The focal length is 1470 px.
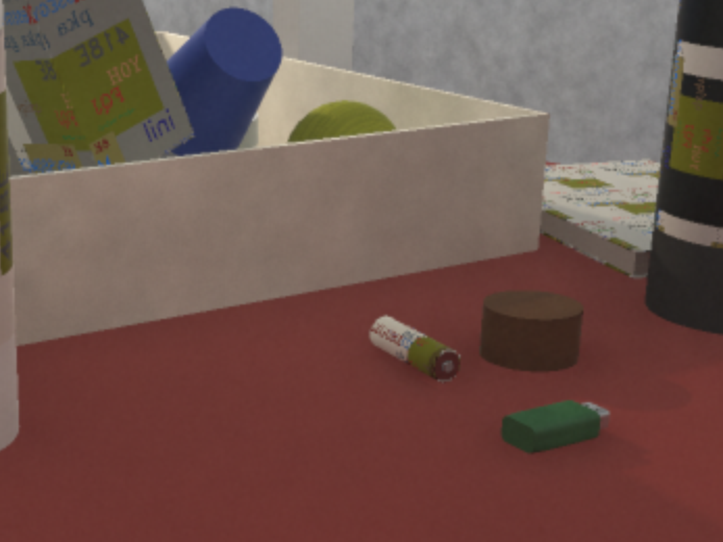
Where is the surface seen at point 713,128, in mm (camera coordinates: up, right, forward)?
(62, 154, 678)

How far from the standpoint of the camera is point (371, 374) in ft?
2.046

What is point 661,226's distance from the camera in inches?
28.08

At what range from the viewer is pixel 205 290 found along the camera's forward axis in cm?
69.6

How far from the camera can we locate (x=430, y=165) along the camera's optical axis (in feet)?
2.509

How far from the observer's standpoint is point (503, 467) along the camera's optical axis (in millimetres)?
534

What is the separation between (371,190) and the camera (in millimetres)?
745

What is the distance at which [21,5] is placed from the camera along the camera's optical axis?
0.692m

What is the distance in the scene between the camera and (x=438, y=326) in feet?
2.265

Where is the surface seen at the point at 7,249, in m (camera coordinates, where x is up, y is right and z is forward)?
(0.008, -0.126, 0.518)

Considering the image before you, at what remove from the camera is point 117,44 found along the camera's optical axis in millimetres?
720
